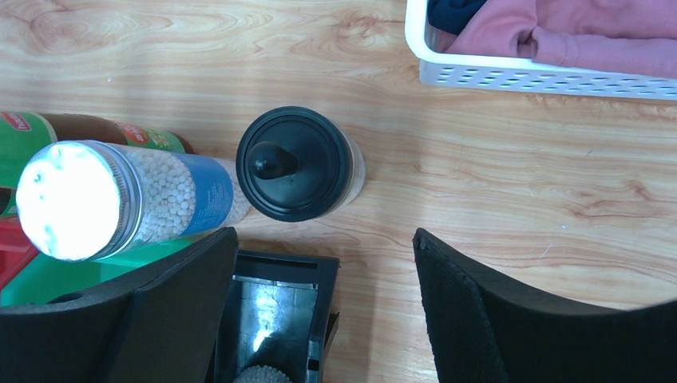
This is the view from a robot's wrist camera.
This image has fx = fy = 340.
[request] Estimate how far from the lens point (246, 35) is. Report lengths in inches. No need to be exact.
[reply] 12 in.
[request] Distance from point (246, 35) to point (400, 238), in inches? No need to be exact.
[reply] 9 in.
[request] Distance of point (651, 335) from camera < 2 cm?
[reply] No.
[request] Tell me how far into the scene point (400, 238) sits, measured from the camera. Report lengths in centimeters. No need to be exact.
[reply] 28 cm.
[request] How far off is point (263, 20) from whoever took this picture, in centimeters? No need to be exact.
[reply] 29 cm.
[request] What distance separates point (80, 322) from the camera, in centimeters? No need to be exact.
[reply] 6 cm.
